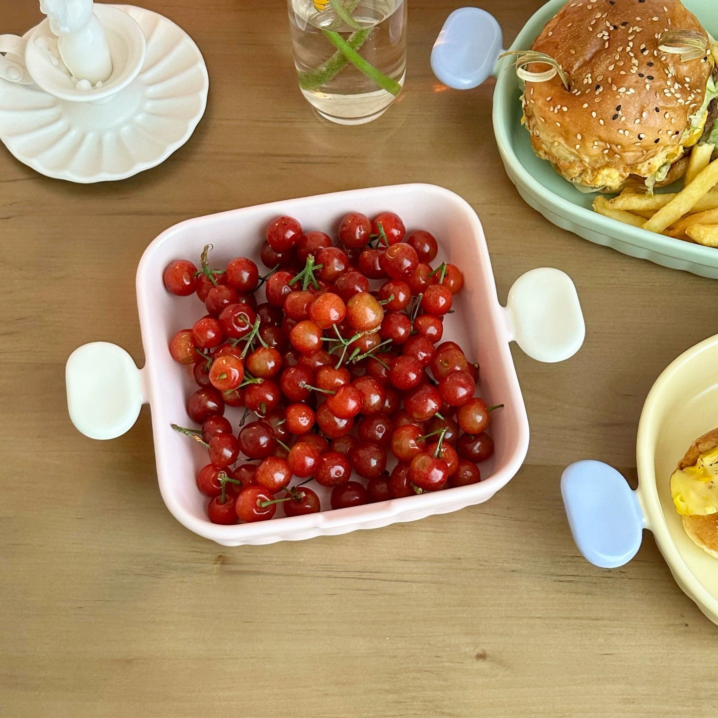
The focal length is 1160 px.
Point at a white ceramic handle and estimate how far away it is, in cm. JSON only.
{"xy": [103, 390], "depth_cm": 61.7}
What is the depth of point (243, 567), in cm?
65.1
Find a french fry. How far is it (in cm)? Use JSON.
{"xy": [616, 213], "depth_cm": 70.1}
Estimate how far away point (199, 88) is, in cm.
76.0
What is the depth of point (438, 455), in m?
0.617
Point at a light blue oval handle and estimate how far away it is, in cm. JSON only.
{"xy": [602, 513], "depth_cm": 60.3}
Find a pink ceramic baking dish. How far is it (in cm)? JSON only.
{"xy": [242, 235], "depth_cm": 68.1}
